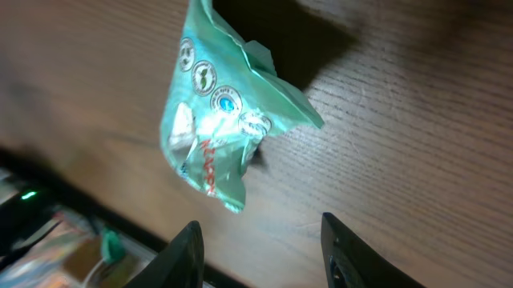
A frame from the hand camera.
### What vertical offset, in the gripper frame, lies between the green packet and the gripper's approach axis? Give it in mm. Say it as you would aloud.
Up forty-two millimetres.

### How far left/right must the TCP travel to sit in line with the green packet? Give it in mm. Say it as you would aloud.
Left eight millimetres.

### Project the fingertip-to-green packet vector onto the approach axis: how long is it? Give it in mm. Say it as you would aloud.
Twenty-nine millimetres.

